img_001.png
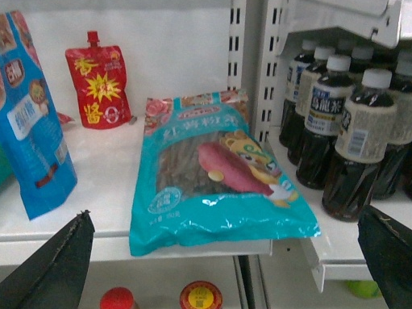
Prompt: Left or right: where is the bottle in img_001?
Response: right

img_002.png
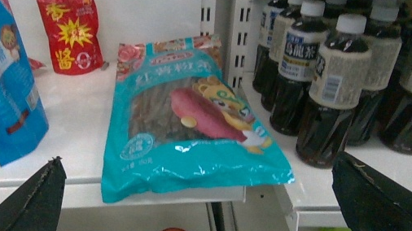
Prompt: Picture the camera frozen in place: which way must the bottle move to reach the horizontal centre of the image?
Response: left

